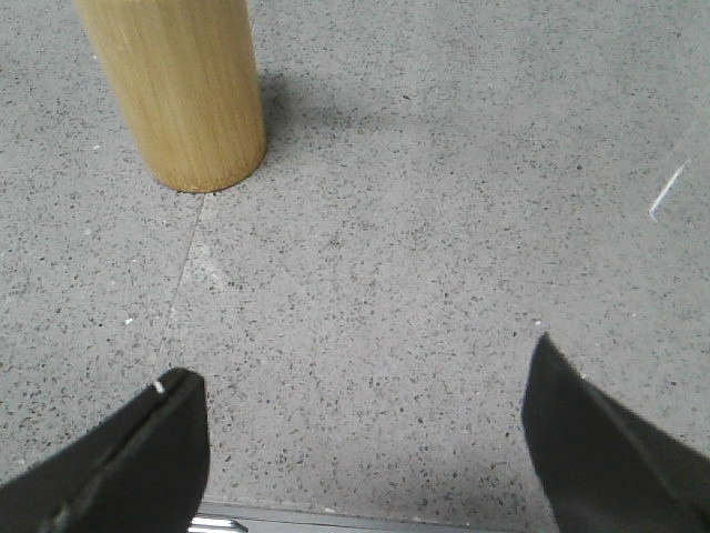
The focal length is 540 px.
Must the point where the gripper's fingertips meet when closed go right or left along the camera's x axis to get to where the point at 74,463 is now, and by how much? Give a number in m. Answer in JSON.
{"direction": "left", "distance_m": 0.042}

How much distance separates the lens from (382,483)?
253mm

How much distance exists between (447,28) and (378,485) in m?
0.347

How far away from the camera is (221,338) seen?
29.1 centimetres

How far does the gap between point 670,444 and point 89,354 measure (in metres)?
0.276

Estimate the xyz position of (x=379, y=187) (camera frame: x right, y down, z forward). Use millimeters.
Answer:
(18, -42, 349)

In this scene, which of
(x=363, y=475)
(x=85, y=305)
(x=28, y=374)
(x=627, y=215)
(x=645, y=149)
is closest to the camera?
(x=363, y=475)

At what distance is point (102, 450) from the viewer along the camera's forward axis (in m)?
0.081

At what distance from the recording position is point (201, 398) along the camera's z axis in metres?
0.112

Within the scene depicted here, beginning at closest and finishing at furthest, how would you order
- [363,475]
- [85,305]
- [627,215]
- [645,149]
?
[363,475] → [85,305] → [627,215] → [645,149]

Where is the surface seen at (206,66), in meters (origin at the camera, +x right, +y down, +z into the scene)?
(-0.071, -0.093, 0.271)

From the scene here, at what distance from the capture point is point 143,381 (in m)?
0.278

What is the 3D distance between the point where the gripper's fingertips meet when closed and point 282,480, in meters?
0.159

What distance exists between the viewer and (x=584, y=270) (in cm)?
31.6

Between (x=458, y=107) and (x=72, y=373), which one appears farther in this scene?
(x=458, y=107)

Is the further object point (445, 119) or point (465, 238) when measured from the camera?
point (445, 119)

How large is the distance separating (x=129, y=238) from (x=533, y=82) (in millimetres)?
300

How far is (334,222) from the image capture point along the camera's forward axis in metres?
0.333

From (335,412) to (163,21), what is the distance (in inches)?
7.78

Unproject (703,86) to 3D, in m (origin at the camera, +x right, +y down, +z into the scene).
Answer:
(0.259, -0.123, 0.404)

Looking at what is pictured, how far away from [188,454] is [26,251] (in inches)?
10.63

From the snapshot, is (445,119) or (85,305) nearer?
(85,305)

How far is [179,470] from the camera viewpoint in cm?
10.1

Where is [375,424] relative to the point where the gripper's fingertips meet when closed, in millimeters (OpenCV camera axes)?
(9, 52, 151)

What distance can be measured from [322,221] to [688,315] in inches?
8.32

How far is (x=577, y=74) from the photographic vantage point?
1.341 ft

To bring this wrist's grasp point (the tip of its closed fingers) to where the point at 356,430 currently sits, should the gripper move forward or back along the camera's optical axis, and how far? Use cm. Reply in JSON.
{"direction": "forward", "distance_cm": 15.0}
